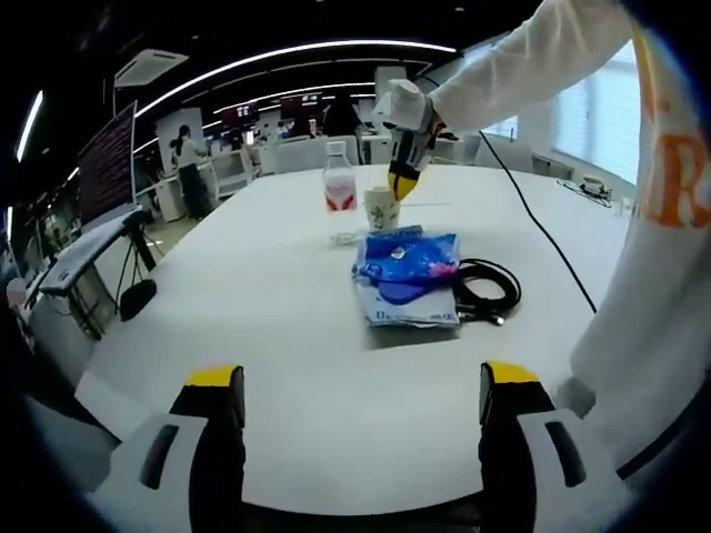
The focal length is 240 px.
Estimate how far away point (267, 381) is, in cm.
20.0
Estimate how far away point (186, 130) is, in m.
2.268
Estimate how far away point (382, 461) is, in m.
0.134
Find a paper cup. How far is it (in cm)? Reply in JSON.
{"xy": [381, 205], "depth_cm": 39.5}
